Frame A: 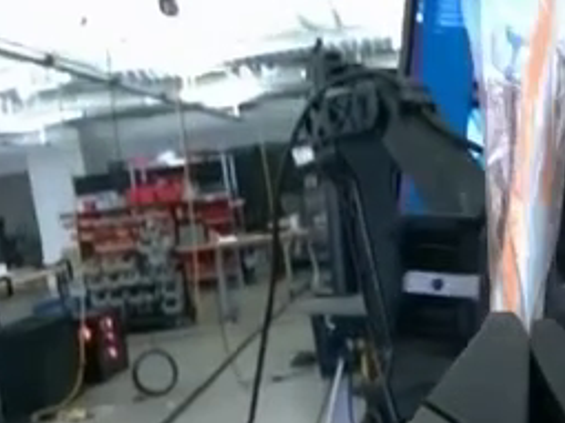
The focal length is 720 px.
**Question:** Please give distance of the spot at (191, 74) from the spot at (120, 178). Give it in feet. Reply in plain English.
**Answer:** Somewhere around 3.0 ft.

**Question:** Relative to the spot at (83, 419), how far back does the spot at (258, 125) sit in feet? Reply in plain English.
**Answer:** Estimated 3.5 ft.

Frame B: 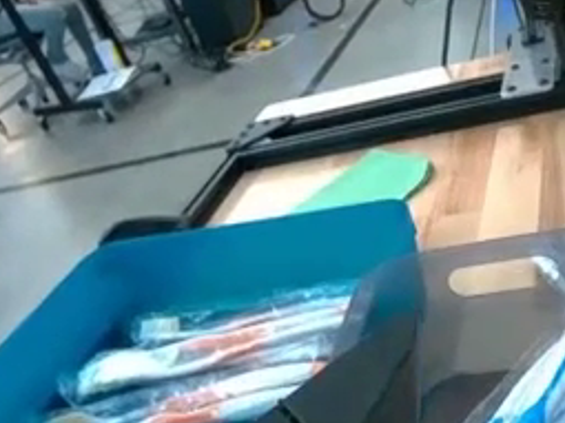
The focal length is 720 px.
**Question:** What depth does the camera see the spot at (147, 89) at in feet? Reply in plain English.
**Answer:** Looks like 15.4 ft.

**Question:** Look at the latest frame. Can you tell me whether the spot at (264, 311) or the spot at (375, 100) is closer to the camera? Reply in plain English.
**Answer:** I'd say the spot at (264, 311).

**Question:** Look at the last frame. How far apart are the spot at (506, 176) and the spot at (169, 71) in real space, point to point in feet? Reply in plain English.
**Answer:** About 14.7 ft.

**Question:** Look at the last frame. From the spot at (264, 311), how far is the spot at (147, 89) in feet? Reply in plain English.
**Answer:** Somewhere around 14.2 ft.

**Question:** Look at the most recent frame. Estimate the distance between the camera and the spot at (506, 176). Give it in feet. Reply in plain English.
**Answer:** The spot at (506, 176) sits about 1.8 ft away.

